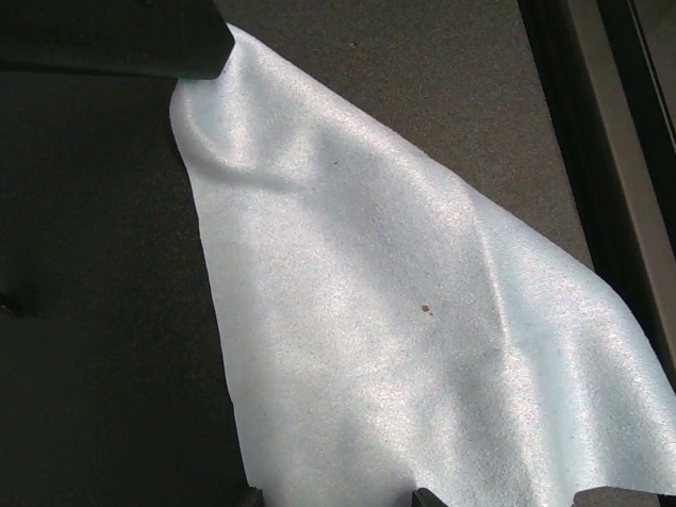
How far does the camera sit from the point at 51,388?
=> approximately 114 millimeters
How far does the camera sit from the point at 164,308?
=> approximately 117 millimeters
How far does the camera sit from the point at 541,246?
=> approximately 112 millimeters
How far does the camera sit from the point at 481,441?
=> approximately 108 millimeters
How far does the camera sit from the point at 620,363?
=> approximately 108 millimeters
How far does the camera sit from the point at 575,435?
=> approximately 108 millimeters
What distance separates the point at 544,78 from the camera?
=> approximately 128 millimeters
